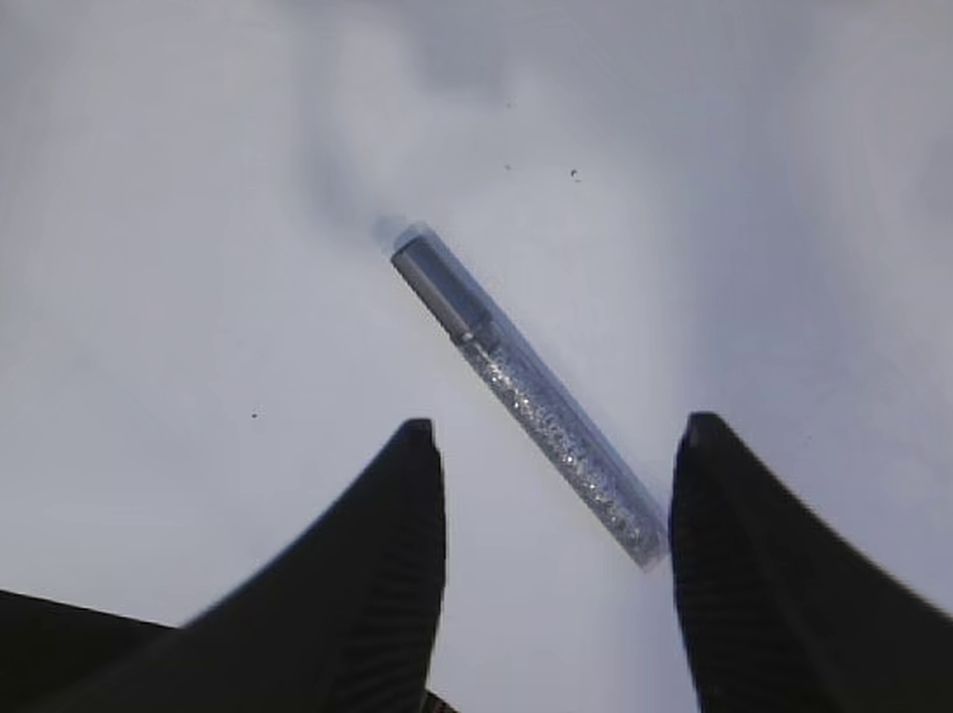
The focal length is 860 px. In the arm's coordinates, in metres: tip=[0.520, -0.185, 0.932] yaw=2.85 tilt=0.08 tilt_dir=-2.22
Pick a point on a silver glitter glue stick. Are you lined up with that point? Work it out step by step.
Silver glitter glue stick: at (527, 388)
Going straight down, the gripper lands at: (532, 188)
Offset right in the image ≈ -0.002 m
Offset up in the image ≈ -0.057 m
Image right, in the arm's axes = (cos(yaw), sin(yaw)) = (cos(2.85), sin(2.85)) = (-0.958, 0.287)
Image up, in the arm's axes = (-sin(yaw), cos(yaw)) = (-0.287, -0.958)
Move = offset right · image right + offset up · image up = -0.002 · (-0.958, 0.287) + (-0.057) · (-0.287, -0.958) = (0.018, 0.054) m
Target = tip + move = (0.520, -0.185) + (0.018, 0.054) = (0.538, -0.131) m
Distance to move = √(0.018² + 0.054²) = 0.057 m
Lined up (within 0.02 m)? 0.057 ≥ 0.02, so no
